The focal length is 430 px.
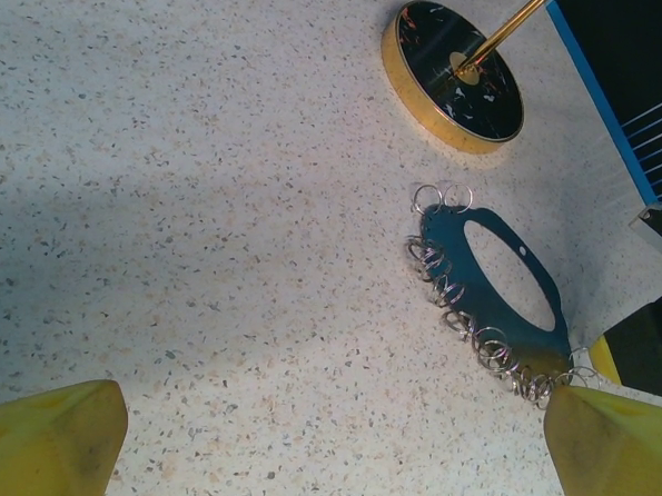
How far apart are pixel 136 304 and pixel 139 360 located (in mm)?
26

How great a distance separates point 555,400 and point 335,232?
7.69 inches

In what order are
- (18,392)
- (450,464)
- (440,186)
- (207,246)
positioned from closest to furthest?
(18,392), (207,246), (450,464), (440,186)

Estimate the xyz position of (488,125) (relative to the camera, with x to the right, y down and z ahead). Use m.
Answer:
(0.138, -0.108, 0.378)

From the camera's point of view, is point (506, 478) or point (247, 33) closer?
point (506, 478)

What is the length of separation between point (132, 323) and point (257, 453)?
0.09 m

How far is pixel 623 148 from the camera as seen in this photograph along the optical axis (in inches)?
23.05

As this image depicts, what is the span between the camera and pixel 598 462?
0.08 m

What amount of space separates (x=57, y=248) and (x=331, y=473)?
170 mm

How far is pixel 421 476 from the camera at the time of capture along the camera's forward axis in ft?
0.80

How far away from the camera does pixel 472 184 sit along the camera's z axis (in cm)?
36.8

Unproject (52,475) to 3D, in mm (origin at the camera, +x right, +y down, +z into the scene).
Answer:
(-47, 38, 72)

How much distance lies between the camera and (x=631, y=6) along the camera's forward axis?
0.59m

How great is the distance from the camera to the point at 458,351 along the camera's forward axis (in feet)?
0.96

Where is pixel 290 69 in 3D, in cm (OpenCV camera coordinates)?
(-2.9, -12.8, 31.0)

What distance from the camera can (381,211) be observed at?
0.995 feet

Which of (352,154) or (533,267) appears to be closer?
(352,154)

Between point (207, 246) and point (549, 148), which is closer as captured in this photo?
point (207, 246)

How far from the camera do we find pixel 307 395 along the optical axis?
0.747 feet

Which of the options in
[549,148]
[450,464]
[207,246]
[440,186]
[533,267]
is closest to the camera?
[207,246]

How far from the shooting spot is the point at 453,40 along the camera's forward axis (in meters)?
0.40

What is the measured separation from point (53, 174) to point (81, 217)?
0.03 meters

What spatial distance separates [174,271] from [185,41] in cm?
15.4
